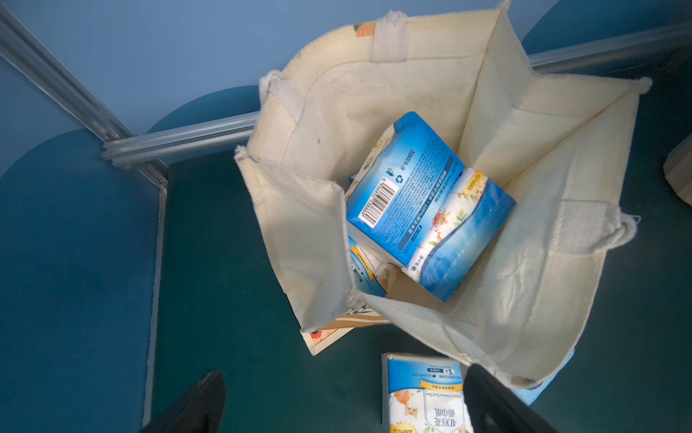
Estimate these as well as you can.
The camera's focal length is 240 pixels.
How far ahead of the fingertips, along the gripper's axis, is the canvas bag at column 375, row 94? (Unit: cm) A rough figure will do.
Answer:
Estimated 23 centimeters.
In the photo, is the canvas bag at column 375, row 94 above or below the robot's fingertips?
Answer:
In the photo, the canvas bag at column 375, row 94 is above the robot's fingertips.
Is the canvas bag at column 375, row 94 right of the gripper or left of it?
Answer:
Right.
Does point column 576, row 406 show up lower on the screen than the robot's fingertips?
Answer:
Yes.
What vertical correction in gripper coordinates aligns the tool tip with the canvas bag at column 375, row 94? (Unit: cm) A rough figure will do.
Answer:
Move the gripper 9 centimeters up.
